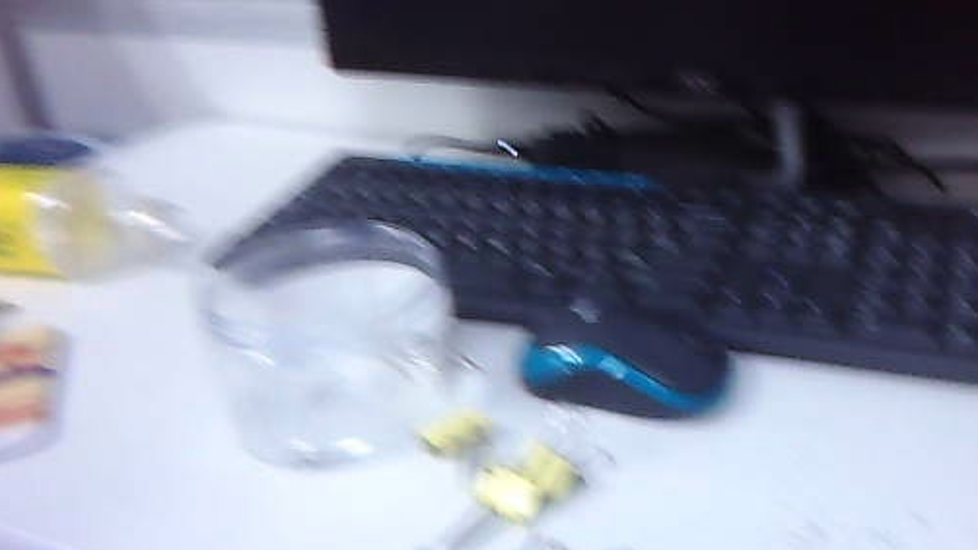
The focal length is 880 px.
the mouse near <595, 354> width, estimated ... 4 centimeters.
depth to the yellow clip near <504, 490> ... 34 centimeters.
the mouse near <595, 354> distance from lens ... 37 centimeters.
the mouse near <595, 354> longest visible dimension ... 9 centimeters.
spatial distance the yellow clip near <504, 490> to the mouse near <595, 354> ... 7 centimeters.
